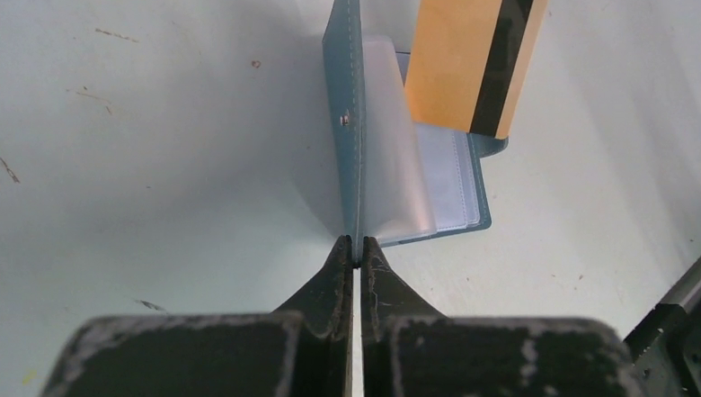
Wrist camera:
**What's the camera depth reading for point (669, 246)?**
~28.6 centimetres

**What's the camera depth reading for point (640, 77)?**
~30.0 centimetres

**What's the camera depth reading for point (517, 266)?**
~22.8 centimetres

